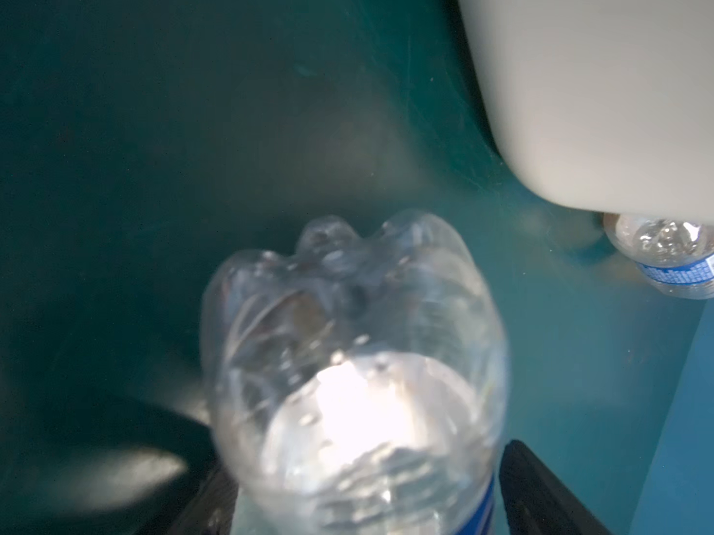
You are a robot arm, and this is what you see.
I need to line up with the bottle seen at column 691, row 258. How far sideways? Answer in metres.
0.19 m to the right
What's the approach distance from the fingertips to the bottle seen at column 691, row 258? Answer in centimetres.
11 cm
